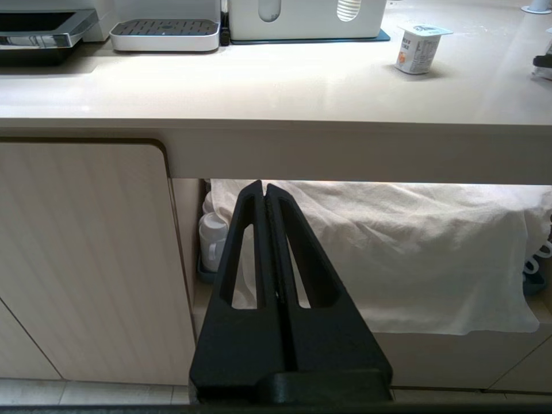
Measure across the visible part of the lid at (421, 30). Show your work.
Real size ≈ 6.8 cm
Edge pixels: (404, 30), (449, 30)
Size in pixels = 449 - 404 = 45 px
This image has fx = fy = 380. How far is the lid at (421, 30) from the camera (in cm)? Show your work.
Depth = focal length * real size / size in pixels = 380 * 6.8 / 45 = 57.4 cm
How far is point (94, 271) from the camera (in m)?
0.714
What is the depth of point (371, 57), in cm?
63.6
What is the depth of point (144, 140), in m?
0.510
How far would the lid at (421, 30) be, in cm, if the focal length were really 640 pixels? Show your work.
Depth = focal length * real size / size in pixels = 640 * 6.8 / 45 = 96.7 cm
